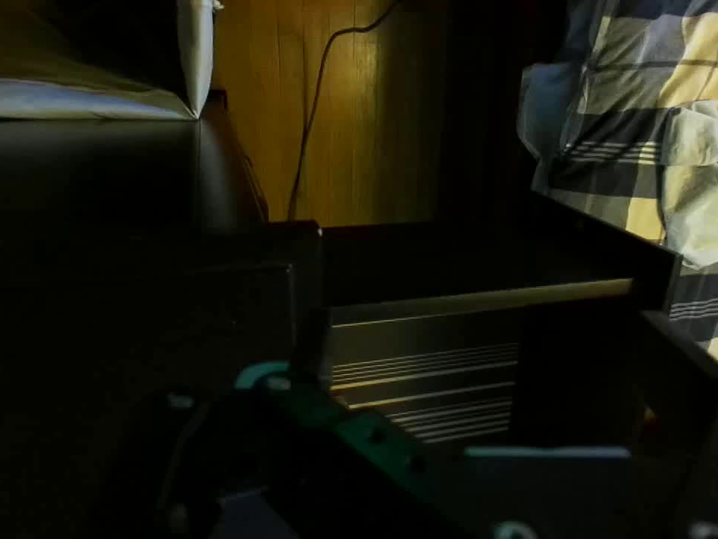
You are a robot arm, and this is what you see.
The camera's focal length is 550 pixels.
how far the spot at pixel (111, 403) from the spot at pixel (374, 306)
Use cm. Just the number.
14.7

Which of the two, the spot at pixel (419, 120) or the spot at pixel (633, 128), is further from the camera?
spot at pixel (419, 120)

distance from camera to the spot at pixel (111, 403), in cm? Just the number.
24.8

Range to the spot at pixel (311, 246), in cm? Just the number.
24.5

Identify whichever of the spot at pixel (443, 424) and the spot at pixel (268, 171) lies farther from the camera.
spot at pixel (268, 171)

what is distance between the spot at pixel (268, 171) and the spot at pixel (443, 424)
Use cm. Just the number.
95.0

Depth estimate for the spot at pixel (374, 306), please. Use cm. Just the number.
32.4

